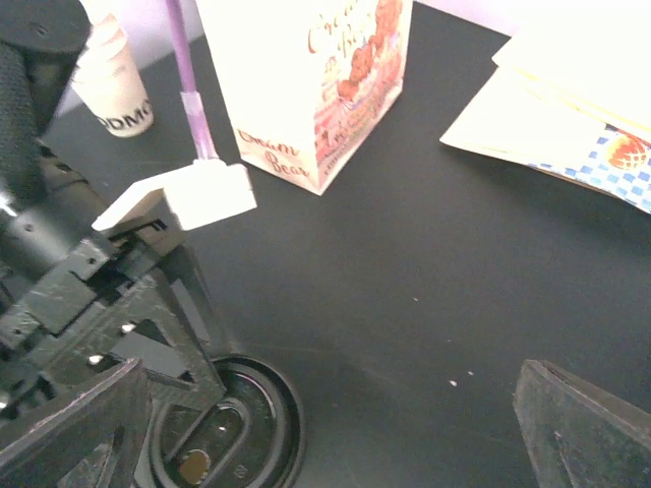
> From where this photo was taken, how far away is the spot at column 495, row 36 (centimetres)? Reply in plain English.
In camera coordinates, the spot at column 495, row 36 has a depth of 59.5 centimetres.
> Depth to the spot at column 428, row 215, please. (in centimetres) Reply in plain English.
The spot at column 428, row 215 appears at a camera distance of 42.2 centimetres.
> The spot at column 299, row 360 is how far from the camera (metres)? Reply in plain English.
The camera sees the spot at column 299, row 360 at a depth of 0.347 metres.
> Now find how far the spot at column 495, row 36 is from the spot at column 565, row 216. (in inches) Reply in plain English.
Going straight from the spot at column 565, row 216 to the spot at column 495, row 36 covers 13.4 inches.
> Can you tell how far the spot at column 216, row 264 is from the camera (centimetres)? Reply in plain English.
The z-distance from the camera to the spot at column 216, row 264 is 40.4 centimetres.
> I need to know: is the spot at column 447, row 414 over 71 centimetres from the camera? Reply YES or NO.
NO
